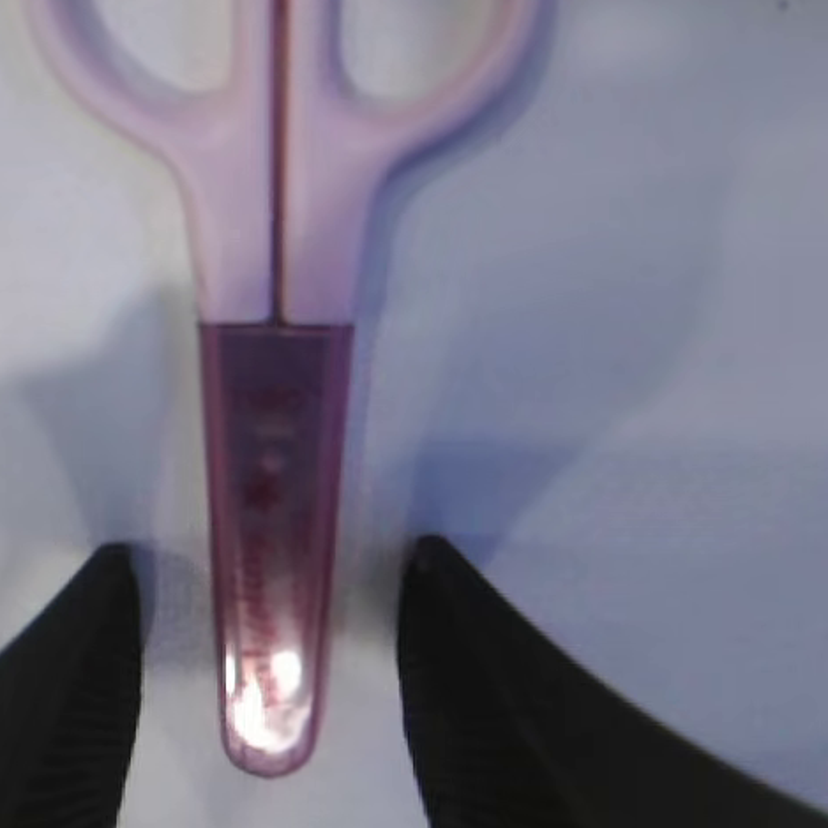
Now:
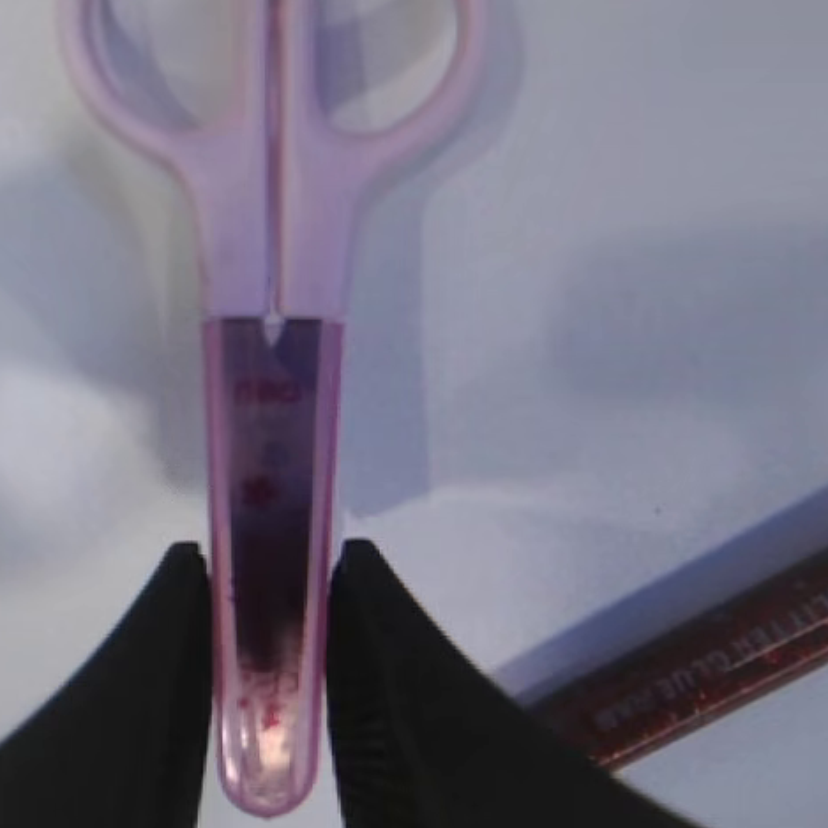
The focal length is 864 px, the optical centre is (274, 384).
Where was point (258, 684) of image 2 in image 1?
moved
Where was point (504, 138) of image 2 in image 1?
[731, 458]
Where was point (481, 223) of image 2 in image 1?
[666, 527]
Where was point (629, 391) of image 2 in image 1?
[724, 739]
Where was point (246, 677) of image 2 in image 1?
moved
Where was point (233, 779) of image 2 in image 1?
moved
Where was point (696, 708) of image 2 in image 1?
out of view
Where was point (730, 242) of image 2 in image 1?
out of view
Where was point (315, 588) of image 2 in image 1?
moved
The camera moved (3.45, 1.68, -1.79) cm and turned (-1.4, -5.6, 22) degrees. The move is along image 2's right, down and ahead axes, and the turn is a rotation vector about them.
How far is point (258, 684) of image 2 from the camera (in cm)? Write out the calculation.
In image 1: it moved, so can't triangulate
Depth by eye ≈ 11.3 cm
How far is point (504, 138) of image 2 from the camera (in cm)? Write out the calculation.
In image 1: (731, 458)
Lens distortion: small
Without the rotation = (731, 458) rotated by (1.4, 5.6, -22) degrees = (834, 237)
Shift in x = 834 - 504 = 330 px
Pixels from centre = 834 - 274 = 560 px
Depth = (focal length * move right - pixels from centre * move ahead) / shift = (864 * 3.45 - 560 * (-1.79)) / 330 = (2980.8 - (-1002.4)) / 330 = 3983.2 / 330 = 12.1 cm
